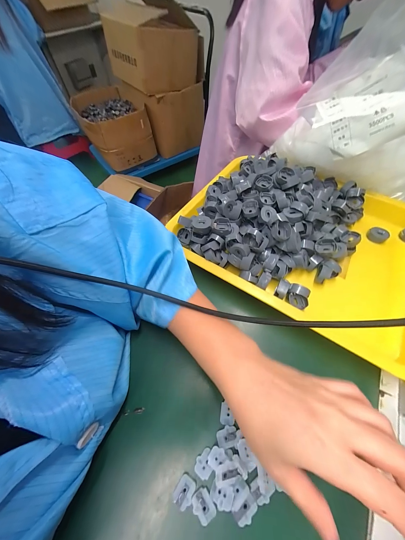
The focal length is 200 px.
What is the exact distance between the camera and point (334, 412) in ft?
0.47

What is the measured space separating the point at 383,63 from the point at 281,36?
221 mm

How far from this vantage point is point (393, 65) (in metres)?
0.24

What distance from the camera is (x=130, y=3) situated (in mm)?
1399

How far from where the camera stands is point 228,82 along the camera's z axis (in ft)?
1.60

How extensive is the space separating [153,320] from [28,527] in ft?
0.53

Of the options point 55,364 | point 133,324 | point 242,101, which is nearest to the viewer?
point 55,364

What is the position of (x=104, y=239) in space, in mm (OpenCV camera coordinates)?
(-97, -30, 202)

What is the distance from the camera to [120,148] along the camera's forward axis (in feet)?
4.45

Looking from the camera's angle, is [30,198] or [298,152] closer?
[30,198]

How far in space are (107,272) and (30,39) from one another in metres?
2.35

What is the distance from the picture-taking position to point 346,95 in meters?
0.27

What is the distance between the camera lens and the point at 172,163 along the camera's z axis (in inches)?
64.19

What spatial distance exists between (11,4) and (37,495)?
7.977ft

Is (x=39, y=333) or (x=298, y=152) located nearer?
(x=39, y=333)

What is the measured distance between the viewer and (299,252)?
28.8 centimetres

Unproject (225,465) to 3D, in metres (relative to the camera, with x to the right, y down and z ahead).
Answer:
(0.022, 0.182, 0.194)

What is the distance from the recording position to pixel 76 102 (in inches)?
58.80

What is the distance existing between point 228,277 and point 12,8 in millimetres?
2332

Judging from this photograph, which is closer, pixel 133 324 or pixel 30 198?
pixel 30 198

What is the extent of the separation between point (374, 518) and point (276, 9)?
2.333 feet

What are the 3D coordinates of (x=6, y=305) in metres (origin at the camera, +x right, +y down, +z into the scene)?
(-0.144, 0.026, 0.153)

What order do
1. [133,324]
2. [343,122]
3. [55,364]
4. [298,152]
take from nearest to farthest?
1. [55,364]
2. [133,324]
3. [343,122]
4. [298,152]
